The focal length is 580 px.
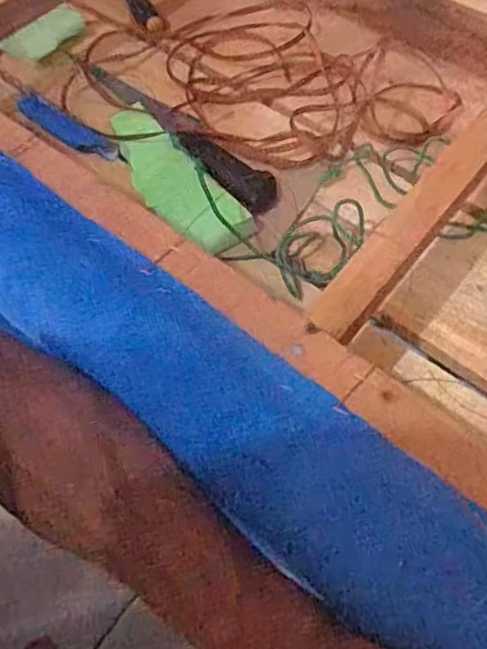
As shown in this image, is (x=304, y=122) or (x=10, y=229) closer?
(x=10, y=229)

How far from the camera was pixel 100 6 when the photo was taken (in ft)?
2.448

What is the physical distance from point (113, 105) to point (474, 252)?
1.399 feet

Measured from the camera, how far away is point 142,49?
705 mm

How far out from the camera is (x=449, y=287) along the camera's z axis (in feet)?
1.702

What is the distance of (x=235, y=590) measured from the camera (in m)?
0.309

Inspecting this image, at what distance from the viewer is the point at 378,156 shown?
1.954ft

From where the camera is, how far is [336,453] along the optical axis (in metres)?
0.318

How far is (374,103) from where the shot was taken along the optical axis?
0.623 meters

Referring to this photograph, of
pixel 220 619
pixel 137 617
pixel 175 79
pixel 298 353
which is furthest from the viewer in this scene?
pixel 175 79

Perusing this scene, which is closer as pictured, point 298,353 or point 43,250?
point 298,353

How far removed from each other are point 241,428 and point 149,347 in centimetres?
7.6

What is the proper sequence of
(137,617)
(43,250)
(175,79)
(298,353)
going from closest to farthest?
(298,353)
(43,250)
(137,617)
(175,79)

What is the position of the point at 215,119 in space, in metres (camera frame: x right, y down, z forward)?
(-0.032, -0.233, 0.640)

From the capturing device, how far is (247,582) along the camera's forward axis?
0.310 metres

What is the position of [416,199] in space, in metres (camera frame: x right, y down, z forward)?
(0.128, -0.092, 0.415)

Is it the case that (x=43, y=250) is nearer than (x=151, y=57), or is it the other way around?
(x=43, y=250)

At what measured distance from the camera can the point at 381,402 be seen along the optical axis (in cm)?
32.6

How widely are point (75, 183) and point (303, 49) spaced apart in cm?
38.1

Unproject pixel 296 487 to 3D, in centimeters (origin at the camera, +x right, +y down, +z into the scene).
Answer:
(2.8, 8.4, 31.8)

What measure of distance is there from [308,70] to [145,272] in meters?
0.406

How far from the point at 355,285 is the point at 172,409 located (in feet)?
0.482

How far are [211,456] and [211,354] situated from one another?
5.8cm
